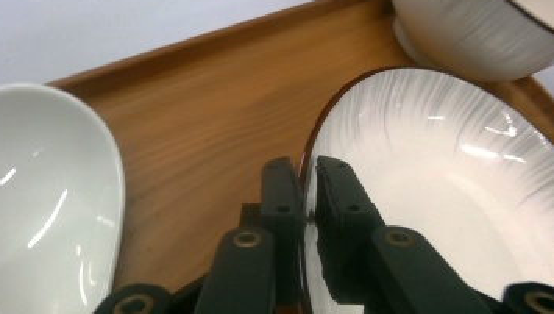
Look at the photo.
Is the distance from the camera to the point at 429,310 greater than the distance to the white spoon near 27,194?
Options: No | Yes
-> No
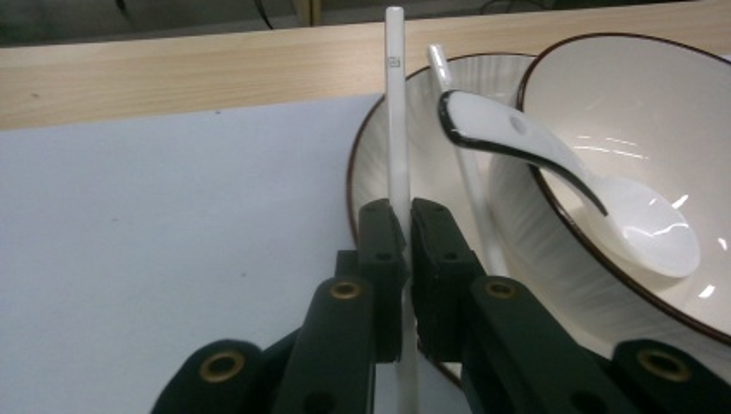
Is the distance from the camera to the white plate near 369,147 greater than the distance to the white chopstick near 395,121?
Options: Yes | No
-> Yes
